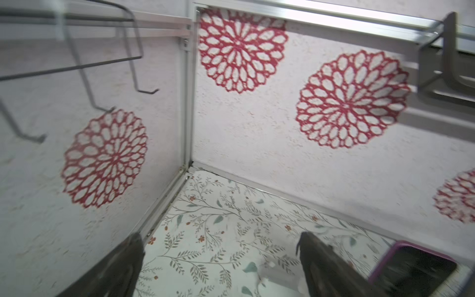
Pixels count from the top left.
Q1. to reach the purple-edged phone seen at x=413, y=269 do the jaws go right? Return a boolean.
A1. true

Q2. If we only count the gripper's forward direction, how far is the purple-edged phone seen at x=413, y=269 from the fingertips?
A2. 71 mm

